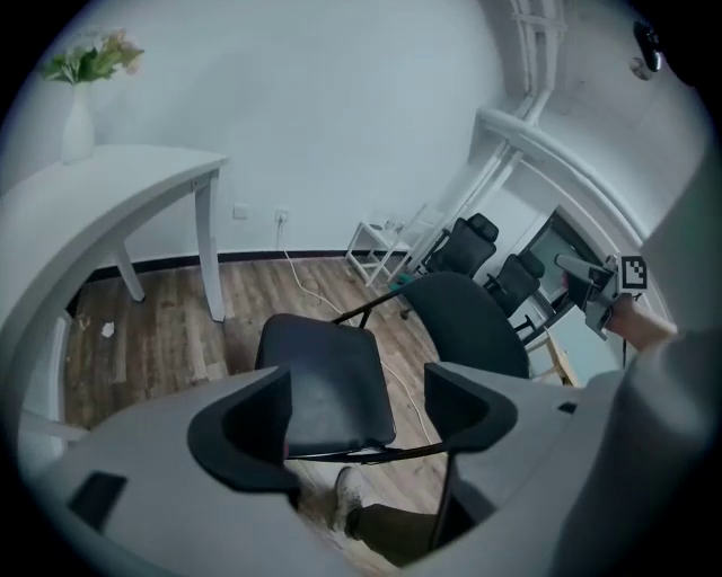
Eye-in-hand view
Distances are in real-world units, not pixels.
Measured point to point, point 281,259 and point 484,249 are 6 ft apart.
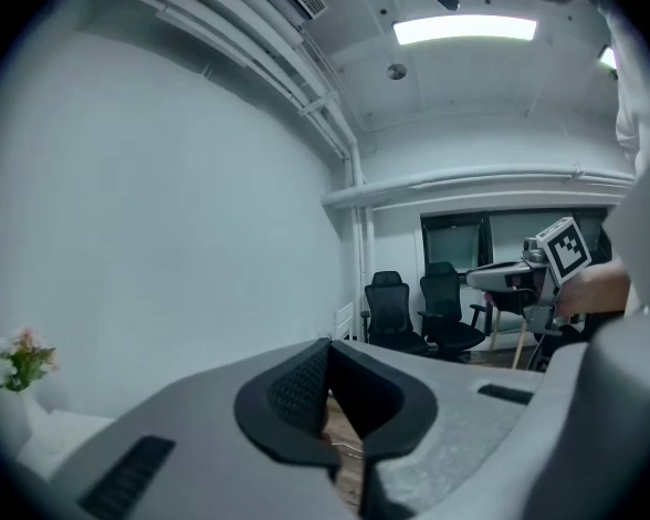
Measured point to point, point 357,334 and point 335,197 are 6 ft apart.
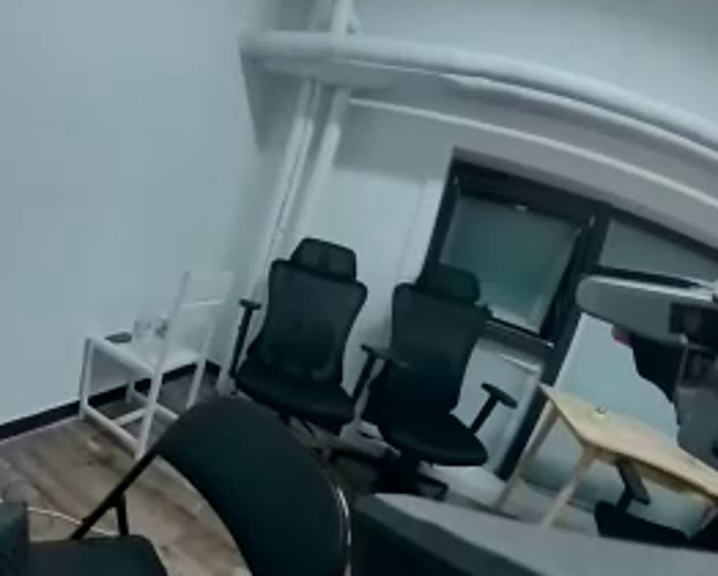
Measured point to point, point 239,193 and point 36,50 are 5 ft apart.
